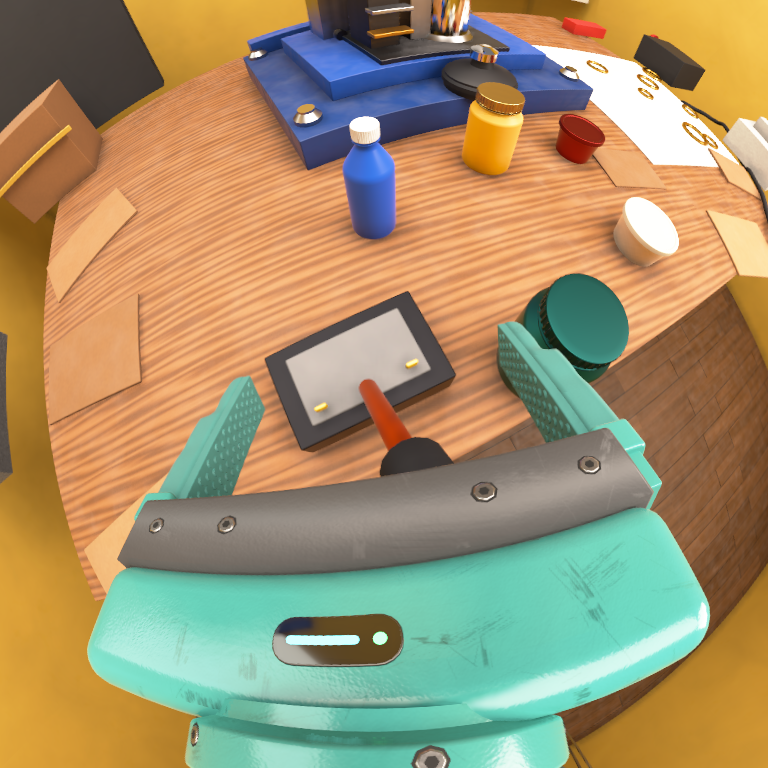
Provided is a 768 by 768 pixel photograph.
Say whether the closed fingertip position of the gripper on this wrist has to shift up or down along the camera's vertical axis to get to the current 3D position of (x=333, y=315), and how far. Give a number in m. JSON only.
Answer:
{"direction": "up", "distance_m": 0.071}

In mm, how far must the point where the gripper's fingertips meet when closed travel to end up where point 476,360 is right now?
245

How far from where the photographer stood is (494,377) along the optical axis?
368 mm

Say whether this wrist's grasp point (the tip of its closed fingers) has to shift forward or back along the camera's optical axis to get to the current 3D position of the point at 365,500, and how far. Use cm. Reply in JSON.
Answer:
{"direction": "back", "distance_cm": 9.0}

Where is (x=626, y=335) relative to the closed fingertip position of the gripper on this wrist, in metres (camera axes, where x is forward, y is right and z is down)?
(0.085, 0.202, -0.033)

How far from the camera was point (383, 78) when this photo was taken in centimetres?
40.6

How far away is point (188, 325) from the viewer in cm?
39.8

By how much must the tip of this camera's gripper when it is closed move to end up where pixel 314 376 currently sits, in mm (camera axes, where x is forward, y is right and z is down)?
(169, -60, 0)

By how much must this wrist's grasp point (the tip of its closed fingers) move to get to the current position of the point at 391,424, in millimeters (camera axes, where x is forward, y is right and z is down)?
(56, 9, 31)

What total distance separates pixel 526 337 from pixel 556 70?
764 mm

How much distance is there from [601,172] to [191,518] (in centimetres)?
68.5

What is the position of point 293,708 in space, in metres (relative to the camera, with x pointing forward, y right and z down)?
(0.028, -0.011, 0.038)

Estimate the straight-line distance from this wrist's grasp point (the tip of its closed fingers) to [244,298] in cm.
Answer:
31.7

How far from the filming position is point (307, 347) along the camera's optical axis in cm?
33.4

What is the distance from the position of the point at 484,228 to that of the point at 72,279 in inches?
26.92

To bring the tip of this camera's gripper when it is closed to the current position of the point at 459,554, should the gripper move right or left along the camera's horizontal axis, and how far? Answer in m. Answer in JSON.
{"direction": "right", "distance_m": 0.016}

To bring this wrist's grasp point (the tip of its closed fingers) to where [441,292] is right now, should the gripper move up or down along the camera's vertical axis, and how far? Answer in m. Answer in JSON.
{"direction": "up", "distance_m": 0.099}

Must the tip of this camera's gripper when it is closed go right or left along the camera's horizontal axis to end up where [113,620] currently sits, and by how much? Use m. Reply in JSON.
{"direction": "left", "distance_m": 0.047}

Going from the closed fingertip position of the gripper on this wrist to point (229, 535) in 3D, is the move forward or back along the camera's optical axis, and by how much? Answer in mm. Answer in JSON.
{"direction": "back", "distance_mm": 93}

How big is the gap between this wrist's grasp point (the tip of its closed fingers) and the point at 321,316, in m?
0.259
